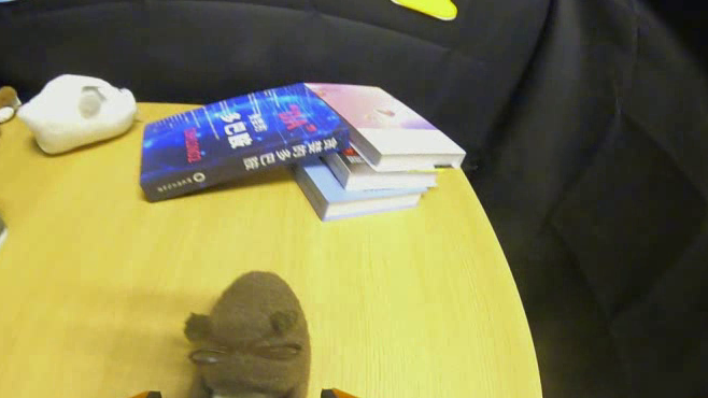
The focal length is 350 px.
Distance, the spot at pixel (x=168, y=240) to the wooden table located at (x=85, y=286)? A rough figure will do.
4 in
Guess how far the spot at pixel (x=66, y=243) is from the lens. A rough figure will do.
12 in
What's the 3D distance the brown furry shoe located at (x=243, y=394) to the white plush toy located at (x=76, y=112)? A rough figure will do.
19 in
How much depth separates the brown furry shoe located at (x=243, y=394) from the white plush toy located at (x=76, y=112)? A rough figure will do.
8 in
